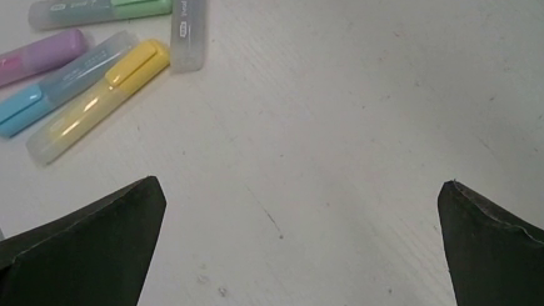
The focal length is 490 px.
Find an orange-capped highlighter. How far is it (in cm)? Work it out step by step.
Pixel: (188, 40)
Opposite edges: (173, 0), (206, 1)
Span in pixels = √((206 - 173)² + (1 - 0)²) = 33 px
True span ≈ 2.4 cm
Distance from the camera = focal length · true span / span in pixels = 490 · 2.4 / 33 = 35.6 cm
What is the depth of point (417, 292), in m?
0.280
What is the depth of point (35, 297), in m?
0.085
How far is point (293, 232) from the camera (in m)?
0.302
